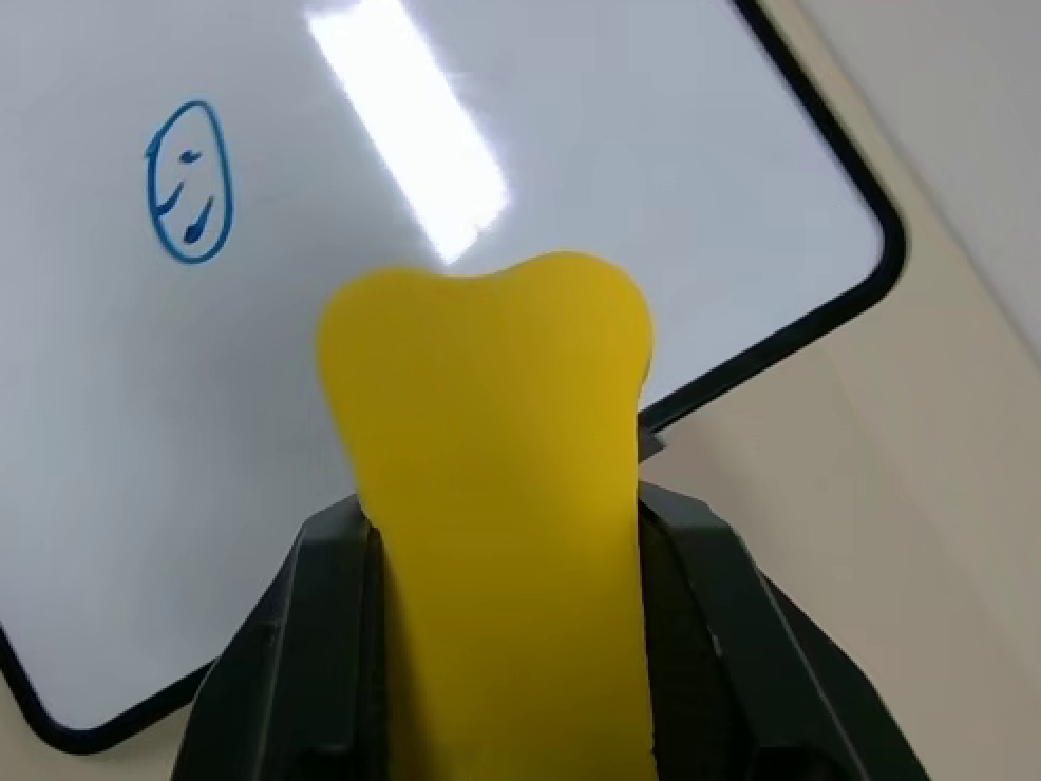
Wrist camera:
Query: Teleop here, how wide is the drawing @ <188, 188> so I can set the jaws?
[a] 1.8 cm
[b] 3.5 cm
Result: [a] 1.8 cm
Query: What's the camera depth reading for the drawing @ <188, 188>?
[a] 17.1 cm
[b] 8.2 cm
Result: [a] 17.1 cm
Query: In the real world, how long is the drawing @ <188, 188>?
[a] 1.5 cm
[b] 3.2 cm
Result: [b] 3.2 cm
